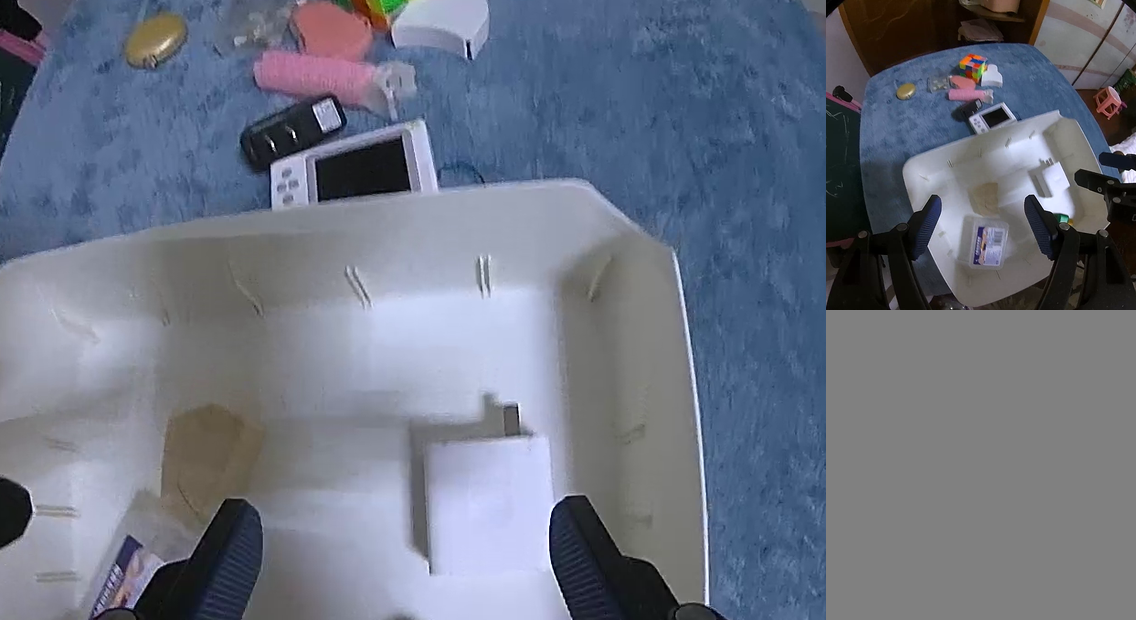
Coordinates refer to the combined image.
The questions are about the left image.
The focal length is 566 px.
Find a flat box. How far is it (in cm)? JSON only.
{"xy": [482, 507], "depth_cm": 21.7}
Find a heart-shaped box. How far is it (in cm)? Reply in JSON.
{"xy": [446, 11], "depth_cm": 30.2}
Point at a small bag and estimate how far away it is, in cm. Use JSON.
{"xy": [254, 24], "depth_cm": 34.9}
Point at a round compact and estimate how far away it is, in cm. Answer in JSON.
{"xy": [156, 38], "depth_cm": 34.6}
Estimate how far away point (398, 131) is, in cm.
27.6
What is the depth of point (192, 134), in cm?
32.9
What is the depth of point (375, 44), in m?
0.33
